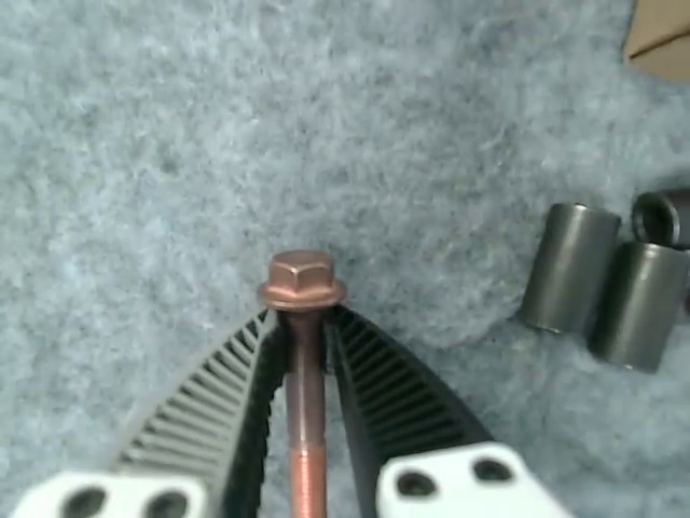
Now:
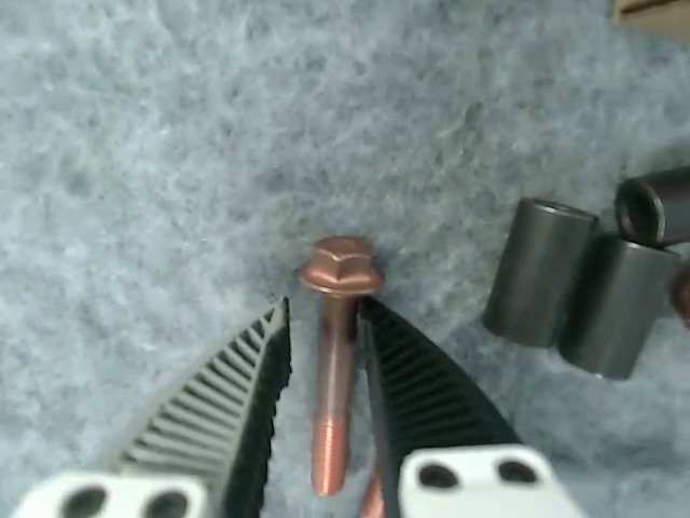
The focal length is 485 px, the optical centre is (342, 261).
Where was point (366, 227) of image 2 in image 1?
[416, 223]
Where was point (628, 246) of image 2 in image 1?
[648, 247]
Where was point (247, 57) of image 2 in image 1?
[323, 73]
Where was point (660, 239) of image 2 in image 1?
[675, 242]
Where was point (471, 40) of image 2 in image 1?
[509, 74]
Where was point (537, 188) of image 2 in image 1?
[564, 199]
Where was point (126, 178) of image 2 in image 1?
[204, 166]
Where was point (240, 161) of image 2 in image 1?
[308, 158]
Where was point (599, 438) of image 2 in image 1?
[626, 445]
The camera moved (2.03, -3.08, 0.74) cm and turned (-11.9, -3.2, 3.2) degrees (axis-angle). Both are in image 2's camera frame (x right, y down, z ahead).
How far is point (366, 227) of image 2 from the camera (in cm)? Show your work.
Match in image 1: (416, 223)
Lens distortion: small
Without the rotation = (416, 223) rotated by (11.9, 3.2, -3.2) degrees = (442, 112)
Shift in y = 112 - 227 = -115 px
Pixels from centre = 112 - 261 = -149 px
Depth = (focal length · move down - pixels from centre · move ahead) / shift = (485 · (-3.08) - (-149) · 0.74) / (-115) = (-1493.8 - (-110.26)) / (-115) = -1383.54 / (-115) = 12.0 cm
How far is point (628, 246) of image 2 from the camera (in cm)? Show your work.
Match in image 1: (648, 247)
Lens distortion: small
Without the rotation = (648, 247) rotated by (11.9, 3.2, -3.2) degrees = (694, 122)
Shift in y = 122 - 246 = -124 px
Pixels from centre = 122 - 261 = -139 px
Depth = (focal length · move down - pixels from centre · move ahead) / shift = (485 · (-3.08) - (-139) · 0.74) / (-124) = (-1493.8 - (-102.86)) / (-124) = -1390.94 / (-124) = 11.2 cm
